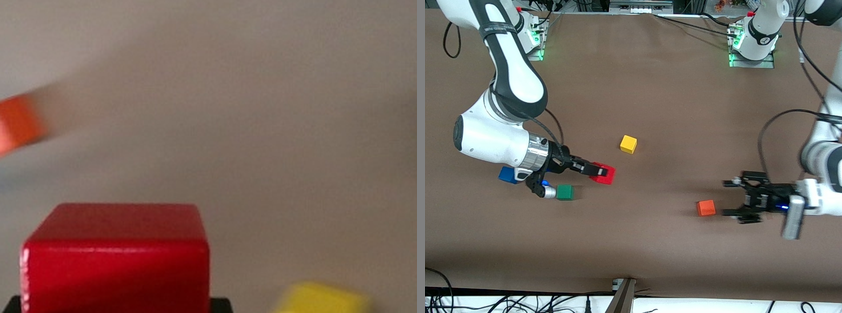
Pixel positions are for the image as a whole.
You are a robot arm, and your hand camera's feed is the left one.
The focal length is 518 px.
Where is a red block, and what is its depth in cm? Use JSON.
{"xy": [115, 302], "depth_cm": 13.5}
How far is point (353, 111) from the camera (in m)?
0.353
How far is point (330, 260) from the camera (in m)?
0.402
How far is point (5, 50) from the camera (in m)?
0.554
